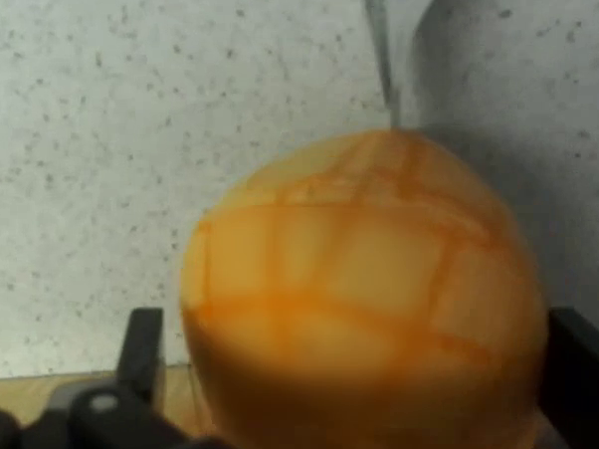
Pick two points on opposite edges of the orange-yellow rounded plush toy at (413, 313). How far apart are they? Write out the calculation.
Physical span ~ 7.0 cm
Opposite edges: (183, 318), (544, 311)
Apparent span = sqrt((544 - 183)**2 + (318 - 311)**2) = 361 px
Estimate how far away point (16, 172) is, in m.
0.208
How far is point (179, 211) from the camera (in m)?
0.207
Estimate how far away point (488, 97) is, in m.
0.185
